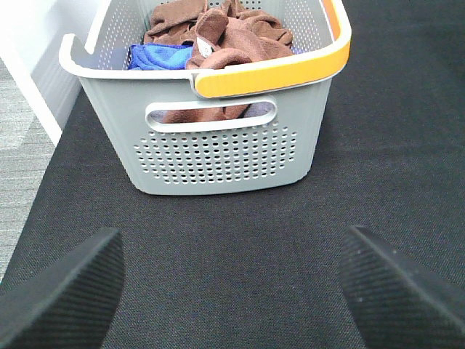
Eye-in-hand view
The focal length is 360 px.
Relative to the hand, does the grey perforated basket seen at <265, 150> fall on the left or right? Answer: right
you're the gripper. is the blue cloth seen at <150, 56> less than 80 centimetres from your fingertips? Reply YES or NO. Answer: YES
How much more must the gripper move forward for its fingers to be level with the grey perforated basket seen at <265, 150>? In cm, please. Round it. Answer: 26 centimetres
